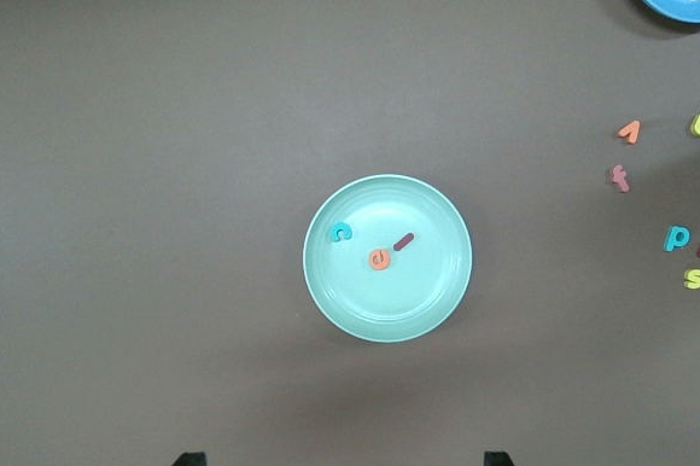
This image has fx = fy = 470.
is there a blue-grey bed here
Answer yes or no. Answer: no
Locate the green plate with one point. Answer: (x=432, y=292)
